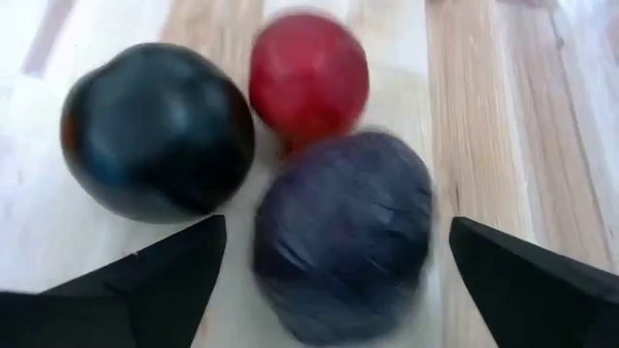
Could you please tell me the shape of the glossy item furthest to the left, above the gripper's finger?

Round, like a ball

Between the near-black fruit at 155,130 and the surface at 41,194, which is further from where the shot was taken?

the surface at 41,194

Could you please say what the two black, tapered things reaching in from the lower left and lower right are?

They are the fingers of the gripper.

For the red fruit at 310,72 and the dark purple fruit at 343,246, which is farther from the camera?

the red fruit

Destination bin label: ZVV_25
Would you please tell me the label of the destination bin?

ZVV_25

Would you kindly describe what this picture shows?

A close-up view shows two dark round items and a smaller red one on a striped wood-look surface, with black gripper fingers at the lower edges.

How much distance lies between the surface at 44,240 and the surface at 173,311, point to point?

7.4 cm

